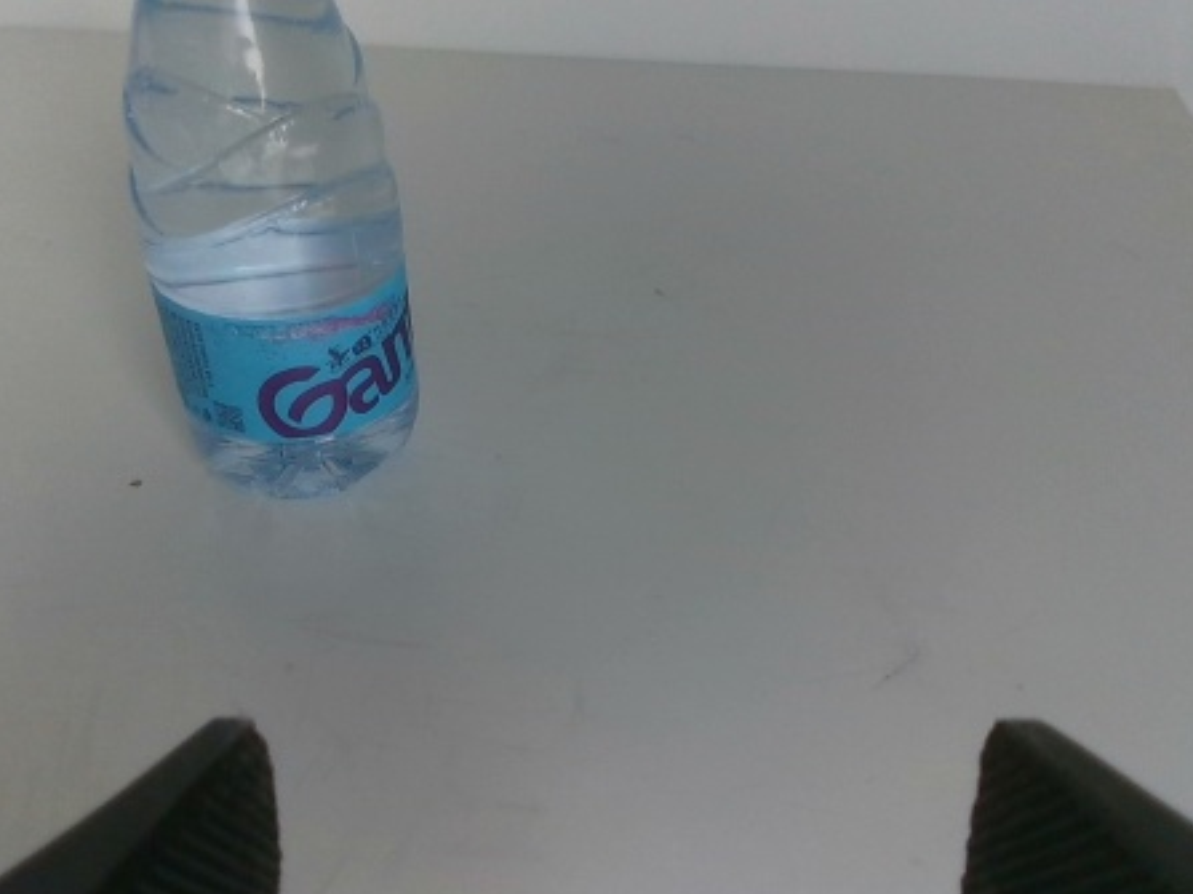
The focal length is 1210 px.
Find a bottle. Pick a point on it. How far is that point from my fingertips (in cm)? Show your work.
Where the fingertips would meet: pixel (633, 799), depth ≈ 11.9 cm
Bottle: pixel (265, 196), depth ≈ 27.8 cm
Forward = object depth − fingertip depth = 27.8 − 11.9 = 15.9 cm
Right of the fingertips ≈ -7.5 cm
Down from the fingertips ≈ -9.6 cm
Total distance = √(forward² + right² + down²) = √(15.9² + (-7.5)² + (-9.6)²) = 20.0 cm
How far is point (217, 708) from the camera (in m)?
0.29
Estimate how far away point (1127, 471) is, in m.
0.36
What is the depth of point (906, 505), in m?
0.35
